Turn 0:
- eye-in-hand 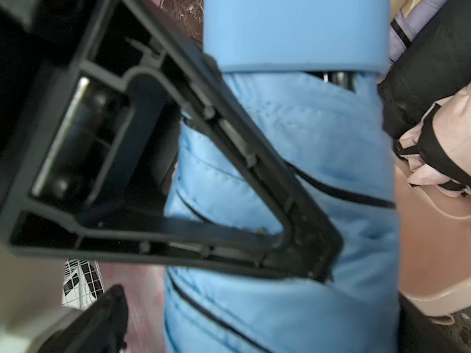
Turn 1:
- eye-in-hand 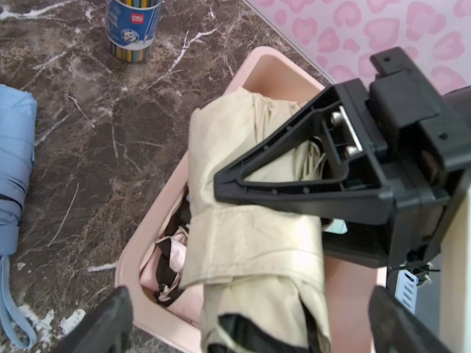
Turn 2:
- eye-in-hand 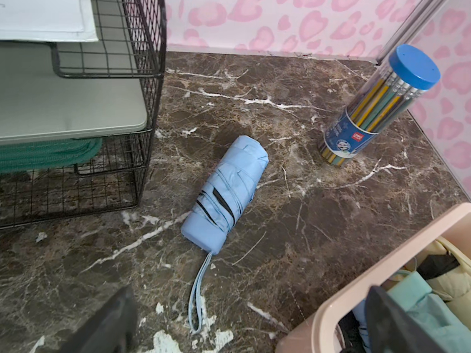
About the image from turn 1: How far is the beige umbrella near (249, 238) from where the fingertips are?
0.028 metres

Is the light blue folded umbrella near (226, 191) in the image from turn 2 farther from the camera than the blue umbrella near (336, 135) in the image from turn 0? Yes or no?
yes

